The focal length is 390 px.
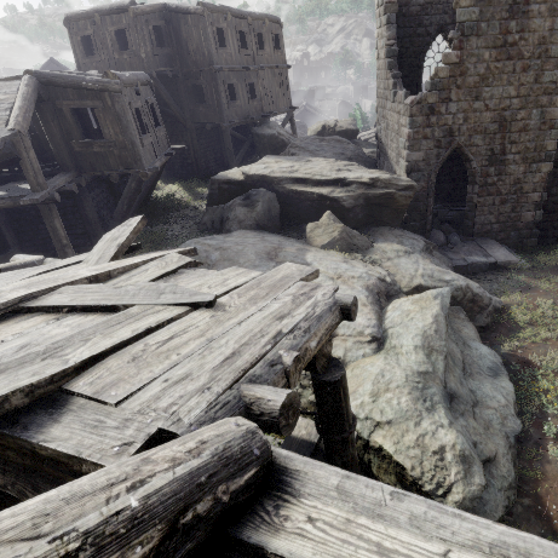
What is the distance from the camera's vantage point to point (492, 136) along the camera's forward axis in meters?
14.3

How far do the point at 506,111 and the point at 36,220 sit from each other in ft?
57.2

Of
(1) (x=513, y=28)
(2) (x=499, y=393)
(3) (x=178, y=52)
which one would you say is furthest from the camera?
(3) (x=178, y=52)

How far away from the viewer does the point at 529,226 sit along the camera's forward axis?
15921 millimetres

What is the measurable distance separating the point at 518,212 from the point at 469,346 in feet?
32.1

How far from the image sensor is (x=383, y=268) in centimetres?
1139

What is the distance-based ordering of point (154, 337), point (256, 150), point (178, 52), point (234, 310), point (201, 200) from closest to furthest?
point (154, 337), point (234, 310), point (201, 200), point (178, 52), point (256, 150)

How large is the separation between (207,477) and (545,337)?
11.4m

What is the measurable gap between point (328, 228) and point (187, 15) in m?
15.5

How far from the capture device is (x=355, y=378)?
717cm

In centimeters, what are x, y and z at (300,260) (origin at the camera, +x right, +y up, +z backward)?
(67, 51, -1084)

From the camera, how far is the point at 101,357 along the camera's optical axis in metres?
2.91

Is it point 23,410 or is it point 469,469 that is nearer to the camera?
point 23,410

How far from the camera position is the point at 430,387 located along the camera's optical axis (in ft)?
21.8

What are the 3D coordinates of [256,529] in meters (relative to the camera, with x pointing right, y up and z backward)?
(-0.08, -0.95, -1.50)

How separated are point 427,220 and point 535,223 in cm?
487

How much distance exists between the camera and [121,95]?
12769 millimetres

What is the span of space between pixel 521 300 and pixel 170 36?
69.9ft

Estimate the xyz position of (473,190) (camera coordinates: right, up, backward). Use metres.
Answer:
(8.13, 3.67, -15.26)

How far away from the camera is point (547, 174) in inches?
585

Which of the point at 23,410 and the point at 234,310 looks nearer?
the point at 23,410

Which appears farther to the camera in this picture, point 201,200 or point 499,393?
point 201,200

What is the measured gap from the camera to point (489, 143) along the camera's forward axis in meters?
14.4
